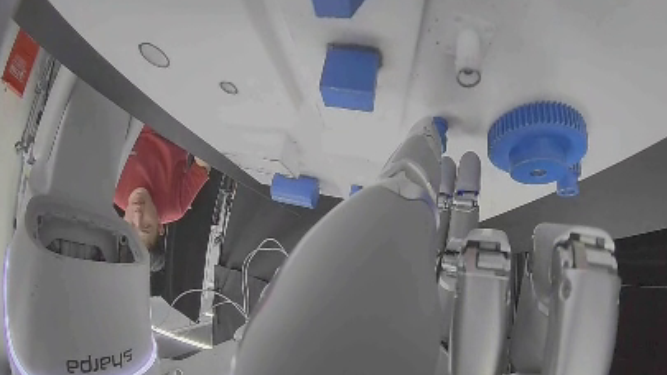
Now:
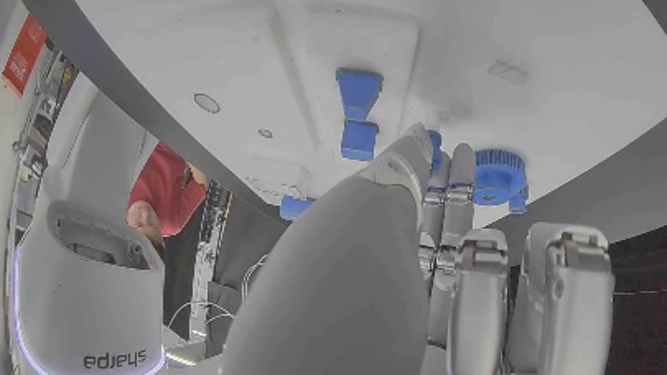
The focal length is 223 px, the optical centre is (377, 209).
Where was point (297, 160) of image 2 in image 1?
[279, 125]
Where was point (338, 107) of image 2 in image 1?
[311, 19]
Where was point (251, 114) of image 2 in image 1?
[205, 61]
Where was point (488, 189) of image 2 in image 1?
[536, 161]
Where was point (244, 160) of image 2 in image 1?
[221, 131]
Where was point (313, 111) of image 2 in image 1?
[285, 43]
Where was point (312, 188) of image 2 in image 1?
[303, 163]
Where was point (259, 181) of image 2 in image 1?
[238, 156]
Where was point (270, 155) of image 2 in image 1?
[246, 121]
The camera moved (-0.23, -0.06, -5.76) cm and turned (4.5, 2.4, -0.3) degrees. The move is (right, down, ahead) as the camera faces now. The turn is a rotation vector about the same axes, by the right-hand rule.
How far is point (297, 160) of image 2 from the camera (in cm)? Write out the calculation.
Match in image 1: (279, 125)
Lens distortion: too large to triangulate
Depth ~ 22.7 cm
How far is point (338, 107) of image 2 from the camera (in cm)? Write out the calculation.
Match in image 1: (311, 19)
Lens distortion: too large to triangulate
Depth ~ 13.5 cm
